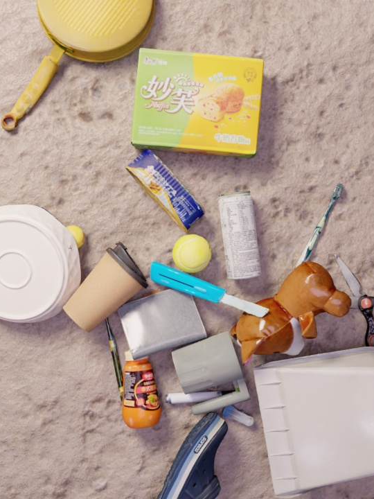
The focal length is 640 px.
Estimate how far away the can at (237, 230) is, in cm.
107.6
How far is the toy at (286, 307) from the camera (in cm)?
104.6
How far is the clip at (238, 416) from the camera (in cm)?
110.8
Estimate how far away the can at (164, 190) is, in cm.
106.1
